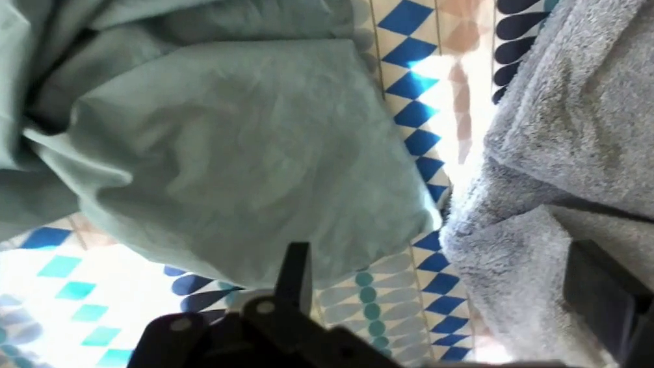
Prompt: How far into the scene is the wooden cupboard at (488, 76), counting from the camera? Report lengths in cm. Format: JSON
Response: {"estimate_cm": null}

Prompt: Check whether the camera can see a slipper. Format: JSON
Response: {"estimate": false}

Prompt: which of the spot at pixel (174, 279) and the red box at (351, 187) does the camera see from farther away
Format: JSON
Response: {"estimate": null}

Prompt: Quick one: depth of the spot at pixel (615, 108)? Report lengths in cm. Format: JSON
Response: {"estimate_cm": 34.6}

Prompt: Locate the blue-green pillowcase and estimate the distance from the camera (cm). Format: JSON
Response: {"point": [245, 140], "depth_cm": 35.1}

